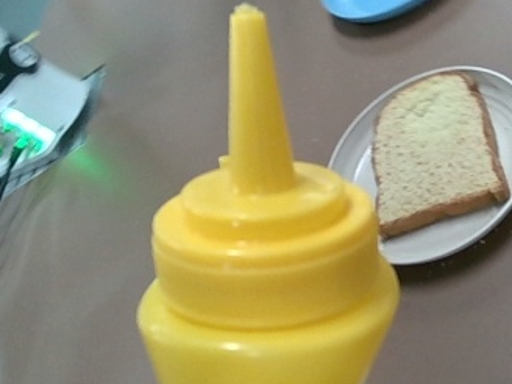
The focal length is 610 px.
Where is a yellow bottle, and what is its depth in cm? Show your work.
Location: (270, 303)
Endpoints: (157, 272), (376, 350)
Apparent size = √((376 − 157)² + (350 − 272)²) = 232 px
Physical size ≈ 3.6 cm
Depth = focal length × physical size / apparent size = 610 × 3.6 / 232 = 9.5 cm
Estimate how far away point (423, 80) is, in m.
0.557
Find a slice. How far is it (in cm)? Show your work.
Location: (437, 164)
Endpoints: (374, 166), (493, 134)
Apparent size = √((493 − 374)² + (166 − 134)²) = 123 px
Physical size ≈ 10.9 cm
Depth = focal length × physical size / apparent size = 610 × 10.9 / 123 = 54.1 cm
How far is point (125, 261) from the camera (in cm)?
71.7
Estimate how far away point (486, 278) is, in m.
0.458
